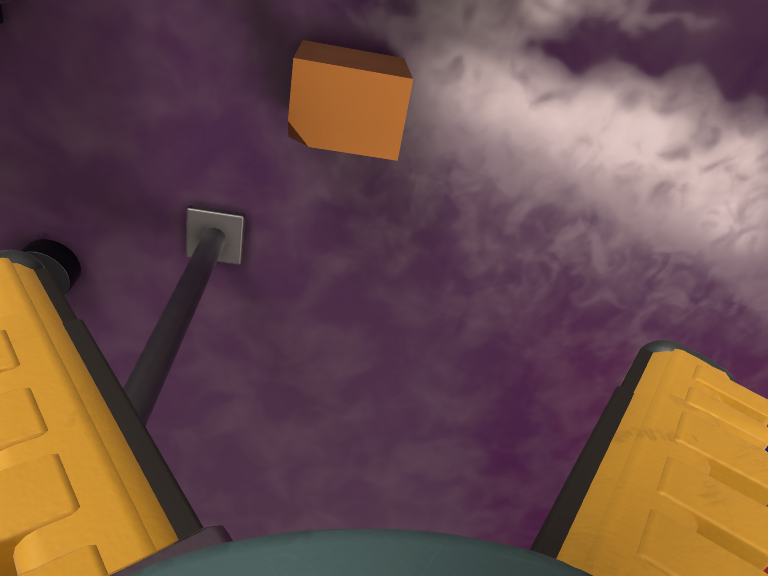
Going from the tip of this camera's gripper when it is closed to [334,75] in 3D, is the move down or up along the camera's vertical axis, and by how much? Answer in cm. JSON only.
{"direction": "up", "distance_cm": 13.8}

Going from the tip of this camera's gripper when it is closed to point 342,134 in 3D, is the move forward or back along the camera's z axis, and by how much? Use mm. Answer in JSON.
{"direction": "forward", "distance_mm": 230}

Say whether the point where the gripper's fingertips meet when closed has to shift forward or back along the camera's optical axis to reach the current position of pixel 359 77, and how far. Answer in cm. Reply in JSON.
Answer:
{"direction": "forward", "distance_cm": 21.3}

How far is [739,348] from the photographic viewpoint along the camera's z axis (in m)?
0.541

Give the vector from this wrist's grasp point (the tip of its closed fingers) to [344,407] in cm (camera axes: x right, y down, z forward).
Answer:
(-3.3, 10.3, 44.1)

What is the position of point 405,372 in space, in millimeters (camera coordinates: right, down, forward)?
(20, 80, 538)

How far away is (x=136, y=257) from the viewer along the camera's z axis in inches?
18.20

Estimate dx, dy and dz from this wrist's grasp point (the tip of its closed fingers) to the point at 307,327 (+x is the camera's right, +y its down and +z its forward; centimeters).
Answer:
(-6.2, 2.1, 38.9)

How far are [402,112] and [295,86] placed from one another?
0.065 m

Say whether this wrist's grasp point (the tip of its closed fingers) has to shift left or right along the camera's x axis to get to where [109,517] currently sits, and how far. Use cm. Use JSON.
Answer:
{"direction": "left", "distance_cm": 2.3}

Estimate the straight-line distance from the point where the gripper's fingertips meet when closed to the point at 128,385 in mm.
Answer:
211

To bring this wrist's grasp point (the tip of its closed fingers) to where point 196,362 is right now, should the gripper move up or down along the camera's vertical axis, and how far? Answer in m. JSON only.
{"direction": "down", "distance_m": 0.054}

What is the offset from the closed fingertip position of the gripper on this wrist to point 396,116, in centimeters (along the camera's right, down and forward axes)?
(1.4, -11.9, 22.6)

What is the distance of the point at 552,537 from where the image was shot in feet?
0.233

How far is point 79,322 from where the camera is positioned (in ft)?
0.291

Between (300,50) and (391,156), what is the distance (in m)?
0.085

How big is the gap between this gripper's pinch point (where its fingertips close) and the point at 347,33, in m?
0.325

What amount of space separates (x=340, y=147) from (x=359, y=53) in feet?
0.242

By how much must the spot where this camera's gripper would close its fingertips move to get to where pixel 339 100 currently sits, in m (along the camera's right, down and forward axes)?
(-0.020, -0.126, 0.220)

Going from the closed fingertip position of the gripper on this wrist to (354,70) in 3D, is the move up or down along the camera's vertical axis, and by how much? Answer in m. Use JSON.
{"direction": "up", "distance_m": 0.141}
